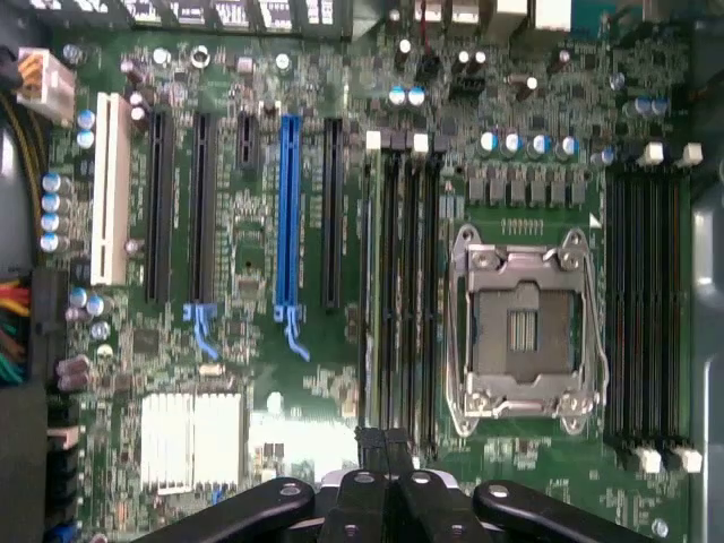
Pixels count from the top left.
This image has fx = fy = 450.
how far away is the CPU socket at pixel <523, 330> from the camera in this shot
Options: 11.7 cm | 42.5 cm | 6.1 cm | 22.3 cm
22.3 cm
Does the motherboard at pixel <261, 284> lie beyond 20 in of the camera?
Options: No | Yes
No
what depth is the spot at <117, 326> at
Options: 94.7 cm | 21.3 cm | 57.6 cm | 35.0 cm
21.3 cm
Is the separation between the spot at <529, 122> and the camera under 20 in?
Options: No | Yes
Yes
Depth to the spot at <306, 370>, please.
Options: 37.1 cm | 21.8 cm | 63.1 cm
21.8 cm
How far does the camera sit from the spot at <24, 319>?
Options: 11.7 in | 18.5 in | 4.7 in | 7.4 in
7.4 in
